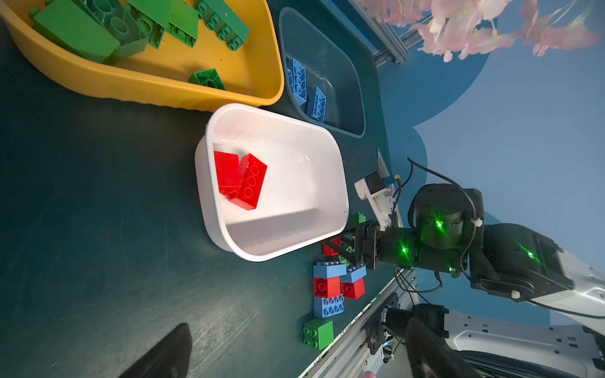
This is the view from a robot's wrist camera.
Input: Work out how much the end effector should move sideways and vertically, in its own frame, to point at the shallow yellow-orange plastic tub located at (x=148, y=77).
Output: Shift 4.6 inches left and 3.9 inches up.
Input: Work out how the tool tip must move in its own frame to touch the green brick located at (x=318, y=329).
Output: It's 1.3 inches right, 8.8 inches down and 6.2 inches forward.
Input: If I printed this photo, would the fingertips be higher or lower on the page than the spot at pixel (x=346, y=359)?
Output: The fingertips are higher in the photo.
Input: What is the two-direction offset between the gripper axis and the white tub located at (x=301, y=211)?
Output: The sideways and vertical offset from the gripper's axis to the white tub located at (x=301, y=211) is 0.4 inches right and 3.4 inches down.
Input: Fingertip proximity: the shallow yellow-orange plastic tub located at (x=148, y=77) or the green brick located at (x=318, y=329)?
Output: The shallow yellow-orange plastic tub is closer.
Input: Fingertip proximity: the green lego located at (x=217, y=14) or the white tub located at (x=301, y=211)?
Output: The white tub is closer.
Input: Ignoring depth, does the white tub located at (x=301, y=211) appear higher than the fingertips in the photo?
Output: Yes.
